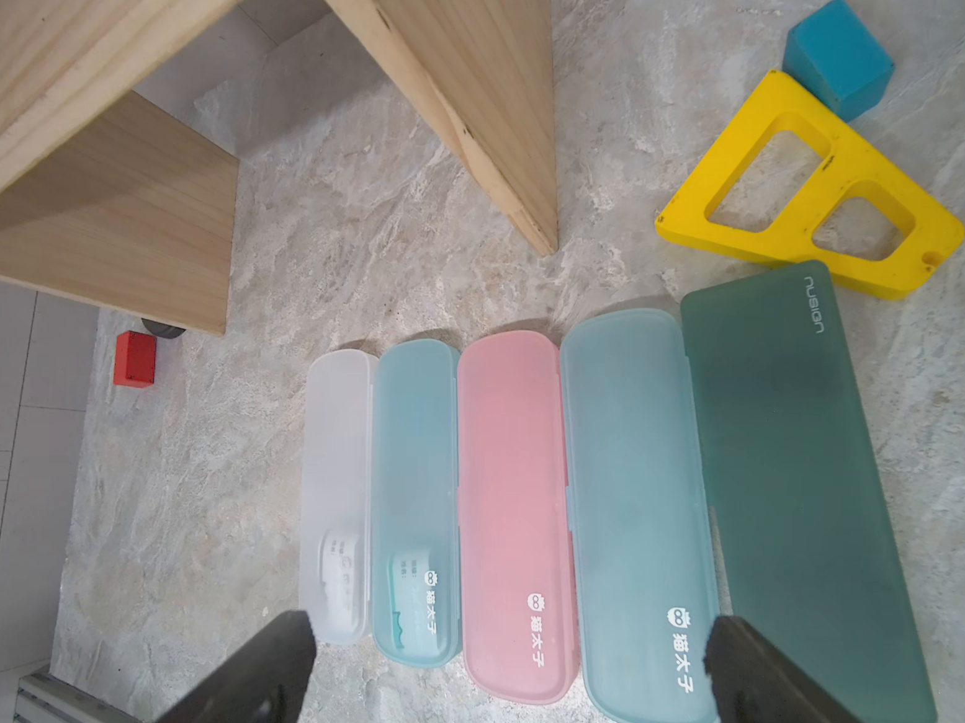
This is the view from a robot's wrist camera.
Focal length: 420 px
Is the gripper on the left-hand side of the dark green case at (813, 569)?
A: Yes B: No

A

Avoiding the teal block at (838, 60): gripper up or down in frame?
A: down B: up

A

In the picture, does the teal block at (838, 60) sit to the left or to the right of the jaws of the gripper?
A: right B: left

A

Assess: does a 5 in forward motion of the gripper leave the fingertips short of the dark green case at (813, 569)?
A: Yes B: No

B

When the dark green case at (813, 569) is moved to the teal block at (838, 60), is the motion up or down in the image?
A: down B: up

B

